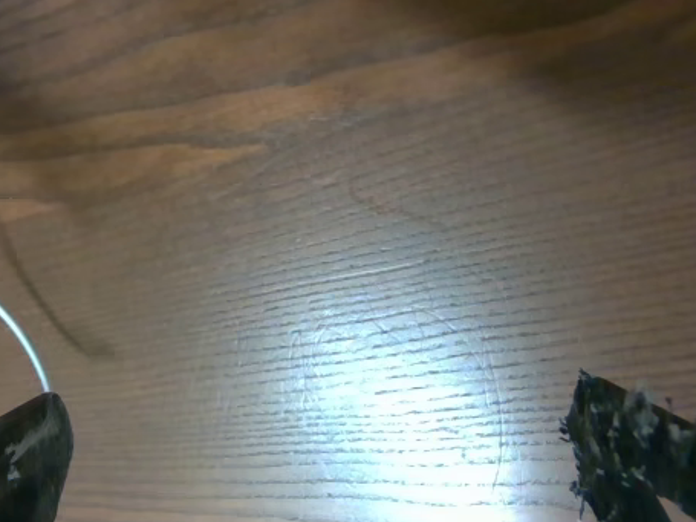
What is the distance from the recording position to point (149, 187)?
8.19 inches

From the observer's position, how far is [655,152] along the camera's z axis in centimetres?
17.3

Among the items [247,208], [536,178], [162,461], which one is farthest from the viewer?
[162,461]

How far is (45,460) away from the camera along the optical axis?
82mm

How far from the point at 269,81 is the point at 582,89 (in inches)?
4.32

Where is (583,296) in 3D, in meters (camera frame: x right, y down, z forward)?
(0.086, 0.013, 0.189)

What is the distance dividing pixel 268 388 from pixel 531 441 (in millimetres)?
112

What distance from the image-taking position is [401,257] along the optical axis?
197mm

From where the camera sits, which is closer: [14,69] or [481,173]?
[481,173]

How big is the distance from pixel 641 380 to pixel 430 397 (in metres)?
0.077

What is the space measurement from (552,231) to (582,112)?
1.63 inches

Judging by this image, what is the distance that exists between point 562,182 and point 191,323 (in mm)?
161

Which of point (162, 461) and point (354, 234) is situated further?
point (162, 461)

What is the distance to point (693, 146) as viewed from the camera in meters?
0.171

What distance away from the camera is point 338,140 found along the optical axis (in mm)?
190

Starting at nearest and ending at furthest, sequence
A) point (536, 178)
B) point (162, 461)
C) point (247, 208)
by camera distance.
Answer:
point (536, 178) < point (247, 208) < point (162, 461)

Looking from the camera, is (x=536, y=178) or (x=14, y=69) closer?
(x=536, y=178)

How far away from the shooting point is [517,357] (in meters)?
0.199

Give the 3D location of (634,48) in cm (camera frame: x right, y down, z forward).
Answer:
(9.2, -6.9, 16.7)

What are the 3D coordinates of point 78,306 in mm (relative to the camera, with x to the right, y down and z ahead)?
(-131, 22, 230)

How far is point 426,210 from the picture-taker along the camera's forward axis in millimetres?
191

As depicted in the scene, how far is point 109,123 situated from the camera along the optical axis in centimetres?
20.4

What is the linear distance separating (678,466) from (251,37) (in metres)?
0.180
